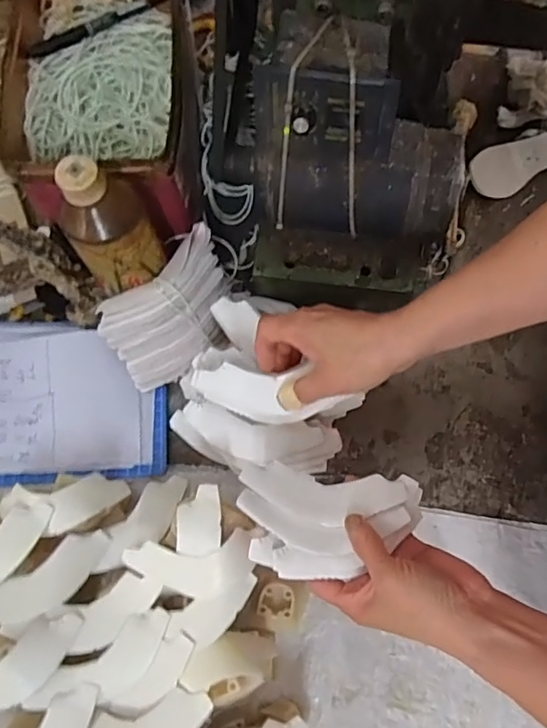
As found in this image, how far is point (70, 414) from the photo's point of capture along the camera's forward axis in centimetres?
53.0

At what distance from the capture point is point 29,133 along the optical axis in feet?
1.737

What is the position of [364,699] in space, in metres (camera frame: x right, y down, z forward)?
(0.082, 0.296, 0.452)

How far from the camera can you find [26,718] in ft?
1.329

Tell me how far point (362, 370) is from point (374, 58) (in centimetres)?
21.3

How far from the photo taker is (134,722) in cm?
39.1

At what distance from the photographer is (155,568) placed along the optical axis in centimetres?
41.7

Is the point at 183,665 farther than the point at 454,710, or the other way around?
the point at 454,710

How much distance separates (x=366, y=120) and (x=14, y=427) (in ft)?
1.316

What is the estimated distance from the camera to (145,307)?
1.625 ft

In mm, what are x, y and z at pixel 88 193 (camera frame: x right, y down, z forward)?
(-128, -119, 425)

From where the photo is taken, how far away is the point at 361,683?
45.5 centimetres

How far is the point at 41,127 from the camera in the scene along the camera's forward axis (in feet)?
1.728

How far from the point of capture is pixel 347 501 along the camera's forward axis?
14.94 inches

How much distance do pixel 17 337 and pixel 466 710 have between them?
0.540 m

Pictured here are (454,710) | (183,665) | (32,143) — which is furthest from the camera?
(32,143)

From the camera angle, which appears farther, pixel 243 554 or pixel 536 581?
pixel 536 581

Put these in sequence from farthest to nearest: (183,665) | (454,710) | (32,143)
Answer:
(32,143) > (454,710) > (183,665)

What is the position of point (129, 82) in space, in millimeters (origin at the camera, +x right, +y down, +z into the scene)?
(-121, -242, 525)

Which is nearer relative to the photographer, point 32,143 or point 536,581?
point 536,581

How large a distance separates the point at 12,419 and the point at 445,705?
469mm

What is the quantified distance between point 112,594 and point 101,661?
0.160 feet

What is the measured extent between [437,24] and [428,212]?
13.7 centimetres
